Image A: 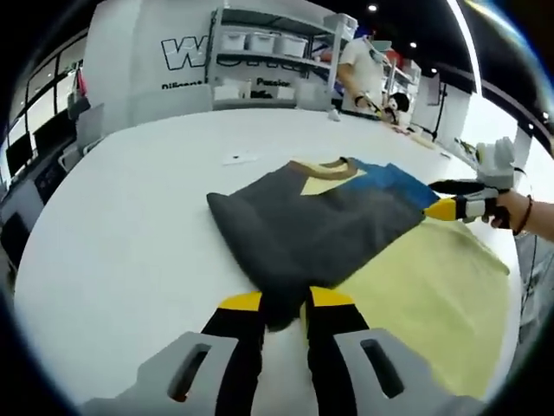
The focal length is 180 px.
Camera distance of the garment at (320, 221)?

Roughly 18.4 cm.

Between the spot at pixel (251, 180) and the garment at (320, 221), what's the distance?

Roughly 11.5 cm.

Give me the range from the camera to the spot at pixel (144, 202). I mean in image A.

Roughly 18.8 cm.

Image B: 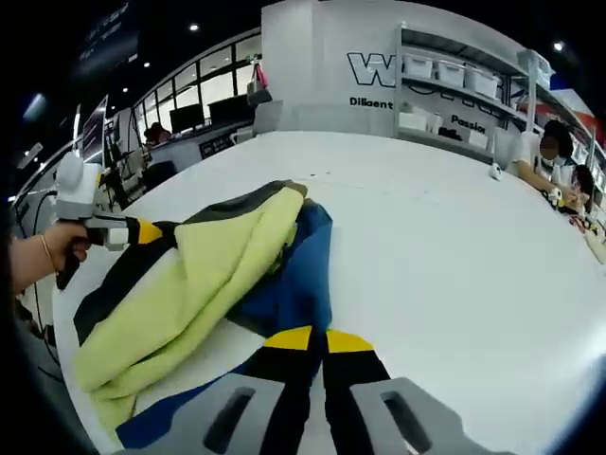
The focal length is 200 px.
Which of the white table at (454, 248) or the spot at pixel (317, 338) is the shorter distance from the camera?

The spot at pixel (317, 338).

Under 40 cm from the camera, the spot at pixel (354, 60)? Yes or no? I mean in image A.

No.

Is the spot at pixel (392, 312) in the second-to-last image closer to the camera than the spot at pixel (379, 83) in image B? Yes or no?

Yes.

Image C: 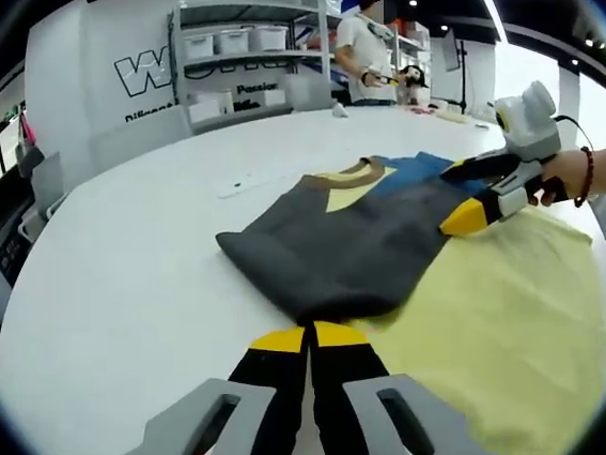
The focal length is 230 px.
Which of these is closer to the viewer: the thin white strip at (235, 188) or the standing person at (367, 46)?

The thin white strip.

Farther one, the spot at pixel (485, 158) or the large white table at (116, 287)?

The spot at pixel (485, 158).

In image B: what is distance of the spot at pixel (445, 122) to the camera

Roughly 174.1 cm.

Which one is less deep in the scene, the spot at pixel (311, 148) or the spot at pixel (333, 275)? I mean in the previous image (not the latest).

The spot at pixel (333, 275).

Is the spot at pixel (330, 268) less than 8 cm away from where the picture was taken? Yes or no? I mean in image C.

No.

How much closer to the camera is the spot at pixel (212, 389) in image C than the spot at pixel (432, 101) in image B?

160.3 cm.

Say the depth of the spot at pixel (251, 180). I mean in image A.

Roughly 24.7 cm.

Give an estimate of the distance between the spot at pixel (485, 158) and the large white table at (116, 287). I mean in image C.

Roughly 44.3 cm.

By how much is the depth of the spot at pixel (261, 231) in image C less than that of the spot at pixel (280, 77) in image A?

201.6 cm.

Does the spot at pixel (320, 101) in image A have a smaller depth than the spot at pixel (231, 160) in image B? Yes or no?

No.

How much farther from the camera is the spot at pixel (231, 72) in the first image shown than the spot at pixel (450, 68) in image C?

42.7 cm.

